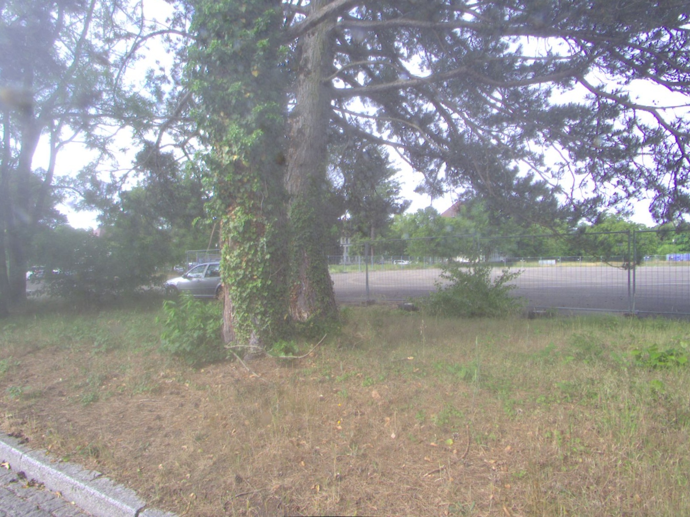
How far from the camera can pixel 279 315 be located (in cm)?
489

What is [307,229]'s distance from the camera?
7.11m

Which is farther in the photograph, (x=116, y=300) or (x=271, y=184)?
(x=116, y=300)

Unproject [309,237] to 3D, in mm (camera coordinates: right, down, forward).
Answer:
(-601, -333, 7071)

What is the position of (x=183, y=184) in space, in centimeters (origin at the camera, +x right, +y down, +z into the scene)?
(-436, -193, 1132)

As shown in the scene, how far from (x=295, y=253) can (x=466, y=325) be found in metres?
4.20

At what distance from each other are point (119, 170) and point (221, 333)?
731cm

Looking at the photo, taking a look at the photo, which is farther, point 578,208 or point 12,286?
point 12,286

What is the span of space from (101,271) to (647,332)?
38.9 feet

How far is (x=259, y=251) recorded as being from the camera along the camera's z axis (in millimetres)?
4707

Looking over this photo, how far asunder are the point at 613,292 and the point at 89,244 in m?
19.0

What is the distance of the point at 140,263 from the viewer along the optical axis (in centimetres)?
1218

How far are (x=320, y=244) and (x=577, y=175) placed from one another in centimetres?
519

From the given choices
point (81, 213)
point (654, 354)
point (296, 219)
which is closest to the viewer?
point (654, 354)

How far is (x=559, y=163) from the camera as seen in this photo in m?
8.36

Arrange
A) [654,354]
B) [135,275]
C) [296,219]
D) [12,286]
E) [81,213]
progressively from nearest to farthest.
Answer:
1. [654,354]
2. [296,219]
3. [12,286]
4. [135,275]
5. [81,213]

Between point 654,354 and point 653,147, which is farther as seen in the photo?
point 653,147

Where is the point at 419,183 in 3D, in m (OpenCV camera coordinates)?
(2.30, -2.22, 13.26)

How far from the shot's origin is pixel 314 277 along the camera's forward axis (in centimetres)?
695

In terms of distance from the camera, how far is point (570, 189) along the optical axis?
856 cm

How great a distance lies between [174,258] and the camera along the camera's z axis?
13394mm

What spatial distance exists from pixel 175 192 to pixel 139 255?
75.8 inches

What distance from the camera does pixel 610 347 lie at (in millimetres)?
5555
